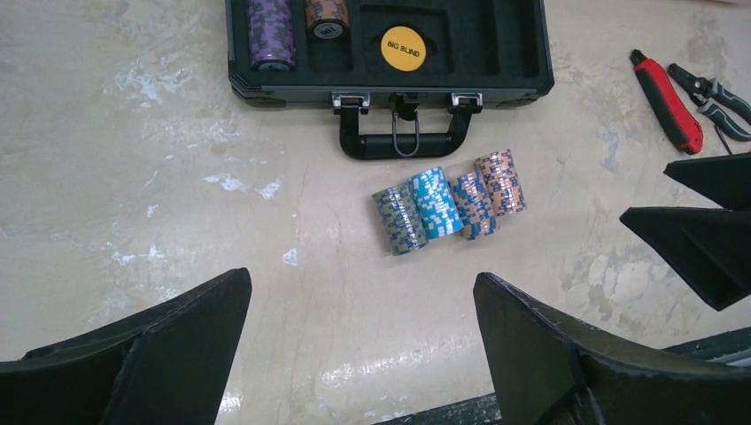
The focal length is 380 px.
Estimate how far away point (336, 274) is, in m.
0.39
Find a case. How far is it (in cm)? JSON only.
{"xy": [486, 70], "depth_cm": 41.4}
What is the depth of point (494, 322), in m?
0.12
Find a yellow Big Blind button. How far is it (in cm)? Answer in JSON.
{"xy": [402, 44], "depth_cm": 38.9}
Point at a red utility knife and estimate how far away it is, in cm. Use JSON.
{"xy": [681, 127], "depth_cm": 50.4}
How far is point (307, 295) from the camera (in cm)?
38.1
